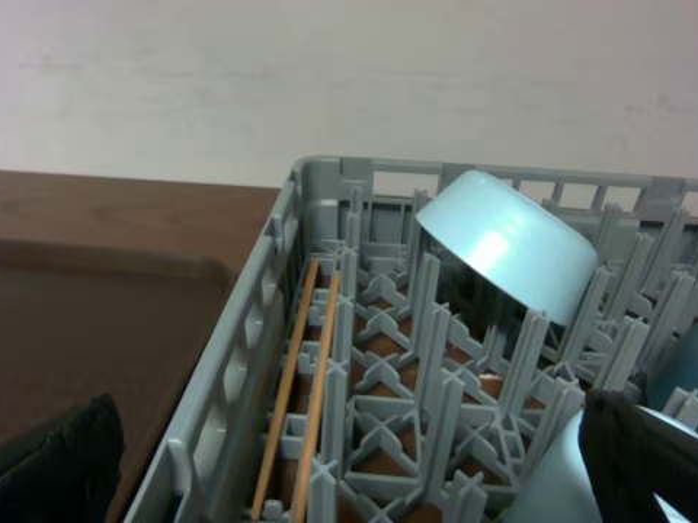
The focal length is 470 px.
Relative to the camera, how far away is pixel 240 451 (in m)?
0.230

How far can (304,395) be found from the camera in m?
0.306

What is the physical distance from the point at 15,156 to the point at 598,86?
0.751m

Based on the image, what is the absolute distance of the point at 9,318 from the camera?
1.210 ft

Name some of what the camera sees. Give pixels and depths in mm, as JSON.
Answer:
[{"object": "rack", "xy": [236, 371], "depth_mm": 227}]

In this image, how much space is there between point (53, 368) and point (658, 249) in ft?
1.694

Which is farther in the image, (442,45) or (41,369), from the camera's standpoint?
(442,45)

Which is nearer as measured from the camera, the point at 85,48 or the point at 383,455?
the point at 383,455

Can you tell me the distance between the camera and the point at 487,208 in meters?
0.270

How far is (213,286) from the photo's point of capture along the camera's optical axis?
421 millimetres

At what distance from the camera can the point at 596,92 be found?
0.541 meters

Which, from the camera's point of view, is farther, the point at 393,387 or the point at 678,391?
the point at 393,387

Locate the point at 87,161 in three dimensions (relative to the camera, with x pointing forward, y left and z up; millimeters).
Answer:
(631, 355, 135)

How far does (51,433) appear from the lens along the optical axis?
2.91 inches

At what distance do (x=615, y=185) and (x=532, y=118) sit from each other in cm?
16.7

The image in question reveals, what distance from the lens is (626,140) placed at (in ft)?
1.853

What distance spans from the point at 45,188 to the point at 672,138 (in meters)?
0.775

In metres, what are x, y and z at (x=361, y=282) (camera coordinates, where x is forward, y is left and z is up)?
(0.417, -0.011, -0.019)
